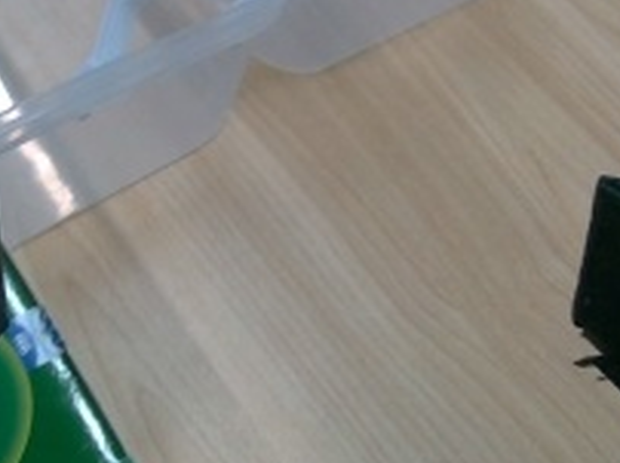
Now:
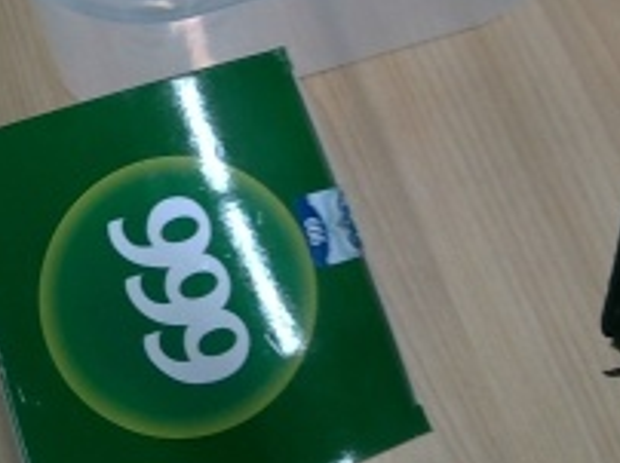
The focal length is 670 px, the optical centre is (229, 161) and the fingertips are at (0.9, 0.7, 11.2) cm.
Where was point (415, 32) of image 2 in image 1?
[146, 165]
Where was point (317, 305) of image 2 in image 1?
[32, 399]
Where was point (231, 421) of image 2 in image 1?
out of view
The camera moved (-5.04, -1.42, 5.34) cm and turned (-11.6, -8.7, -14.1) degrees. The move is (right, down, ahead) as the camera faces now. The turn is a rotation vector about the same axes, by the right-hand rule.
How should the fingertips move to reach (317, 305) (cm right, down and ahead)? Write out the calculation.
Same point in image 1: (32, 399)
Lens distortion: small
Without the rotation = (32, 399) rotated by (11.6, 8.7, 14.1) degrees = (112, 212)
Parallax in x = 112 - 317 = -205 px
Pixels from centre = 112 - 229 = -117 px
Depth = (focal length * move right - pixels from centre * move ahead) / parallax = (670 * (-5.04) - (-117) * 5.34) / (-205) = (-3376.8 - (-624.78)) / (-205) = -2752.02 / (-205) = 13.4 cm
Right of the camera = (x - centre x) * depth / focal length = (317 - 229) * 13.4 / 670 = 1.8 cm
Down from the camera = (y - centre y) * depth / focal length = (305 - 161) * 13.4 / 670 = 2.9 cm
Offset = (right, down, depth) - fingertips = (1.8, 2.9, 13.4) - (0.9, 0.7, 11.2) = (0.9, 2.2, 2.2) cm
Is that point where the fingertips would close? no
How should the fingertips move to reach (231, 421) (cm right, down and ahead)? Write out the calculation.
Same point in image 1: out of view, so can't triangulate
Estimated depth: about 12.6 cm
Right of the camera = (x - centre x) * depth / focal length = (231 - 229) * 12.6 / 670 = 0.0 cm
Down from the camera = (y - centre y) * depth / focal length = (421 - 161) * 12.6 / 670 = 4.9 cm
Offset = (right, down, depth) - fingertips = (0.0, 4.9, 12.6) - (0.9, 0.7, 11.2) = (-0.9, 4.2, 1.4) cm
Is that point where the fingertips would close? no
